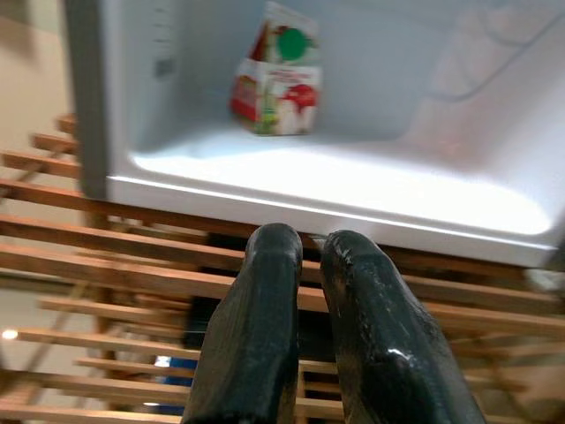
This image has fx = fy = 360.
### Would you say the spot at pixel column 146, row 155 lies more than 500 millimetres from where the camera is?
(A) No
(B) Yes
A

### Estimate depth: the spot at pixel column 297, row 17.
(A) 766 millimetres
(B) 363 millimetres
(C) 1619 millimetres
B

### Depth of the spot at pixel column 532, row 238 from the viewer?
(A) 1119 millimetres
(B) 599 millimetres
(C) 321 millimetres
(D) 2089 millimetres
C

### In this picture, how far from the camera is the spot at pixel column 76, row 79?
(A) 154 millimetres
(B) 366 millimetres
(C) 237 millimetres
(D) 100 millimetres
C

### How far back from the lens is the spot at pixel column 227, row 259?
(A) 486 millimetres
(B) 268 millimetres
B

